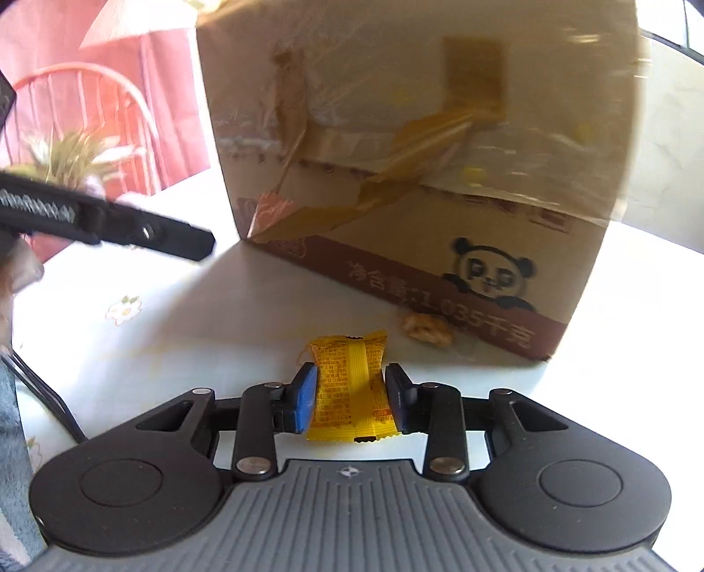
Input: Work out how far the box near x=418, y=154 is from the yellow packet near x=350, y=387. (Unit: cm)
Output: 10.9
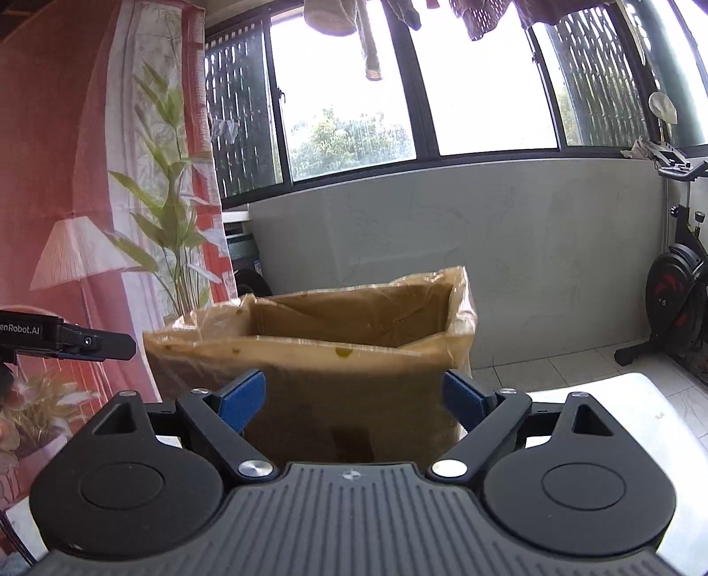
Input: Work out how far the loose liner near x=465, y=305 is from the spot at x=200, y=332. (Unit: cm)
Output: 28.0
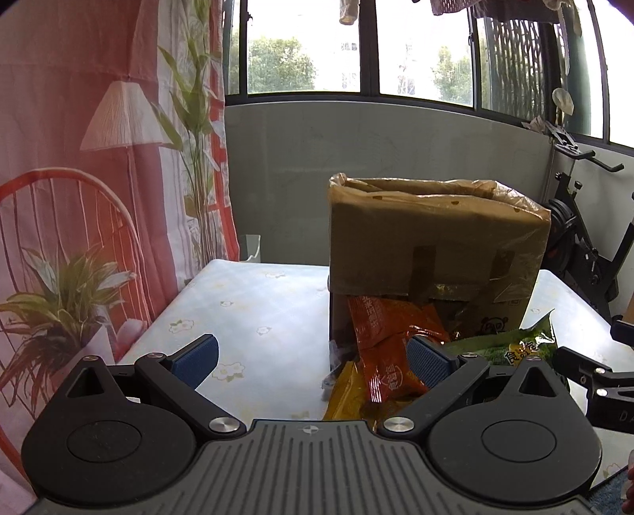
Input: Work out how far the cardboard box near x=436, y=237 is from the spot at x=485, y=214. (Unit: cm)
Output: 6.6
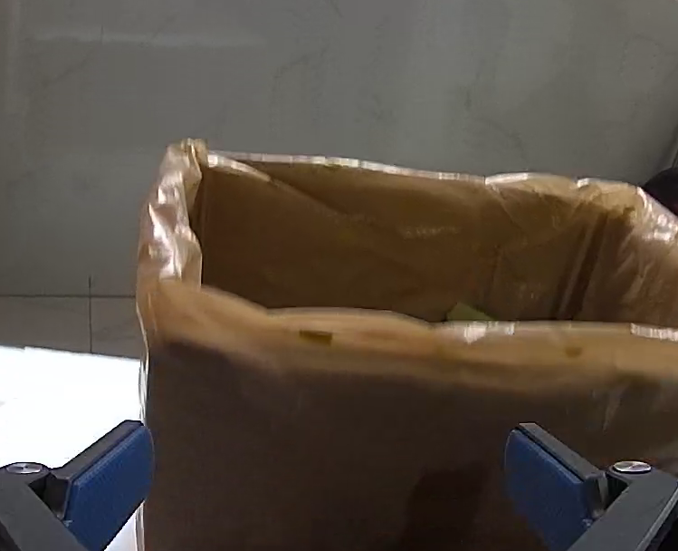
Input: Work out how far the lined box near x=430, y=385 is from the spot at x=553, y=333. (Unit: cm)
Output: 4.7
